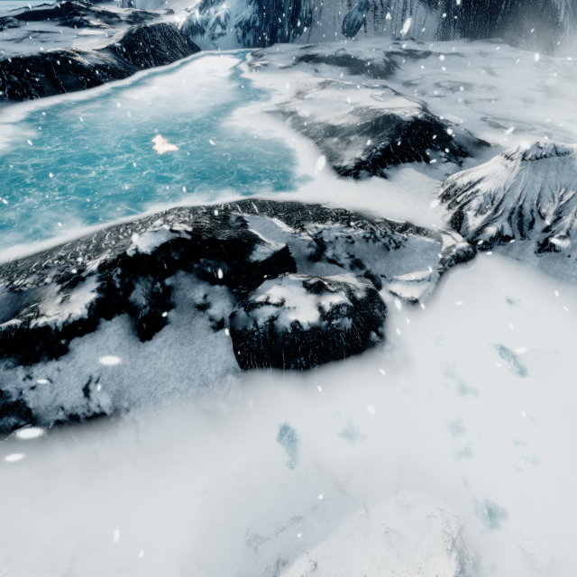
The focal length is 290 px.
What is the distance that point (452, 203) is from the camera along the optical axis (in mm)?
5785

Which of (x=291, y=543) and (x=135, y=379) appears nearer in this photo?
(x=291, y=543)

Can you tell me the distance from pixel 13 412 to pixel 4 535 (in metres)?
1.09

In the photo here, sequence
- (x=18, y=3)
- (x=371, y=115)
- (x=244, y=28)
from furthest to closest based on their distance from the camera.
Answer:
(x=18, y=3) > (x=244, y=28) > (x=371, y=115)

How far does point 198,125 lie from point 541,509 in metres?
11.4

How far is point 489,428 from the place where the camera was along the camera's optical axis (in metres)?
3.45

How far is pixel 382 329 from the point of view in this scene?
3979 mm

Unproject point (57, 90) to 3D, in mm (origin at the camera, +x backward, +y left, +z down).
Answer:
(-10523, 8435, -7218)

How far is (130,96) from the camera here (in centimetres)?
1138

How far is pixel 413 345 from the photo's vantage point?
13.3 ft

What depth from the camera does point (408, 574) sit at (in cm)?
243

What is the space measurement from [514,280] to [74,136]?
11832mm

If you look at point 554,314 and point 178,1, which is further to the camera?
point 178,1

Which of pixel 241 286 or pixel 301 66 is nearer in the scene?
pixel 241 286

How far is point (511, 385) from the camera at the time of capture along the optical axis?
377cm

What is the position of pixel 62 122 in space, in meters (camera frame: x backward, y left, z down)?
(-9.44, 7.39, -5.44)

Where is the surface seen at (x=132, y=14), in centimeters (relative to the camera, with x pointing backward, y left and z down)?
(-1992, 1080, -1889)

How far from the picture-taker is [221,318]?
12.3 feet

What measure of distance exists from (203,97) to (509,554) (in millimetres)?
14581

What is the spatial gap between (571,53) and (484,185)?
21040 millimetres

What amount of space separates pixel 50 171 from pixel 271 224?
6579 millimetres

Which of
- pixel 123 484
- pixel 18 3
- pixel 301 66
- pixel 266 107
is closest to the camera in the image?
pixel 123 484

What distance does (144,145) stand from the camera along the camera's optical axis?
841 cm
